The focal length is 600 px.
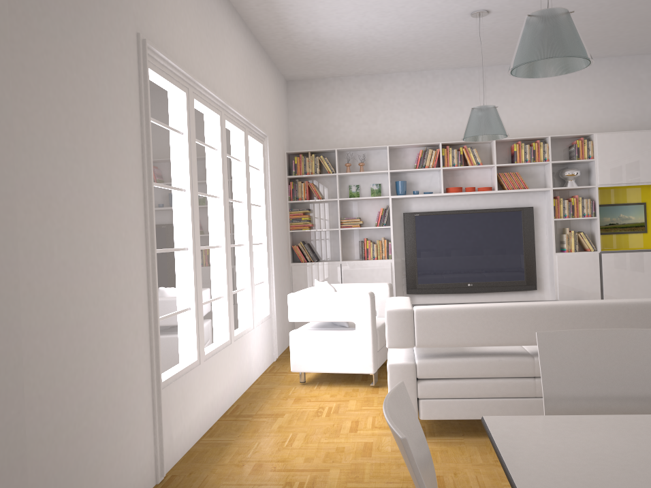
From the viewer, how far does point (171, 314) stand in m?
3.83

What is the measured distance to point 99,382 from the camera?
2803 millimetres

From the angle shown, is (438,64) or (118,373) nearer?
(118,373)

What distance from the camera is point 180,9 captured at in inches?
161

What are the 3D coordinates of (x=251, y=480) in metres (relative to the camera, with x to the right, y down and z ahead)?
(-0.41, 1.32, 3.39)

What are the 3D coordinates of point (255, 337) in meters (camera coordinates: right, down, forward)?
(-0.67, 0.91, 5.85)

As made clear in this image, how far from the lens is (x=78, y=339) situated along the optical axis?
263cm

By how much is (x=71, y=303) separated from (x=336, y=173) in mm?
5491

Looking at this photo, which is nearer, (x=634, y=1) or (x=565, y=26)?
(x=565, y=26)

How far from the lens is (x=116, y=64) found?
10.2ft

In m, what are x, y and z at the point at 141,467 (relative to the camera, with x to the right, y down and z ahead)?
(-0.97, 1.19, 3.22)

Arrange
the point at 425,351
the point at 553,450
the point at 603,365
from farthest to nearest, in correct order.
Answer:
1. the point at 425,351
2. the point at 603,365
3. the point at 553,450

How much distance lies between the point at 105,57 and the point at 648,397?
9.32ft

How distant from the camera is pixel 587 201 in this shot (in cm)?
749

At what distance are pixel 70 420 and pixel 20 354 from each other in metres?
0.73

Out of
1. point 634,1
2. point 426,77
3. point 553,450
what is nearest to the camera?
point 553,450

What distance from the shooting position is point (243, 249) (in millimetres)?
5717

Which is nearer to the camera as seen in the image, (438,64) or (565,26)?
(565,26)

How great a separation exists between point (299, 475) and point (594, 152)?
5839 millimetres

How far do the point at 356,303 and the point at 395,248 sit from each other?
2.83 m

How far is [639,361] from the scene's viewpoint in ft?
7.63

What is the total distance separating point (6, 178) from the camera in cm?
190

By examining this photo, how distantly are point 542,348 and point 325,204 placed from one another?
232 inches
